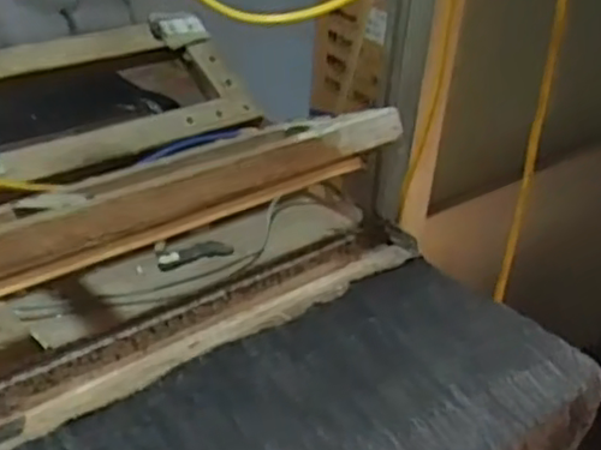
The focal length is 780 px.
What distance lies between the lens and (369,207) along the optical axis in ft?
3.155

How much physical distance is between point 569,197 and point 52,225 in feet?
3.823

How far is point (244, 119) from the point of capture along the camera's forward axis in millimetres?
797

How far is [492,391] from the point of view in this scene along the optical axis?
0.556 m

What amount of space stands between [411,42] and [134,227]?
0.408 m

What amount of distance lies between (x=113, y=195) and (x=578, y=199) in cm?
112.0

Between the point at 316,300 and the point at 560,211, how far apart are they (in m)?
0.968

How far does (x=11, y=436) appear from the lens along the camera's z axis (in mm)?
491

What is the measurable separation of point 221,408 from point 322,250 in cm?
18.8

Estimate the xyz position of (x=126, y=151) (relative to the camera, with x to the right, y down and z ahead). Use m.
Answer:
(-0.162, -0.066, 0.732)

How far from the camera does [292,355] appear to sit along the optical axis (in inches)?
22.69

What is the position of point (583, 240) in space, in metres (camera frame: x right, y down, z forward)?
(0.524, 0.033, 1.454)

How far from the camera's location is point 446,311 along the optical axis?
2.079 feet

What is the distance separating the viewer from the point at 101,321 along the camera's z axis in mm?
609

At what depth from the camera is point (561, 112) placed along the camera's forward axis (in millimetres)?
1445

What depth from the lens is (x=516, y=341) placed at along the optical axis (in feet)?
1.989

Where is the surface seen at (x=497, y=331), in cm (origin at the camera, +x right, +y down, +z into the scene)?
(15.6, 8.7, 61.7)
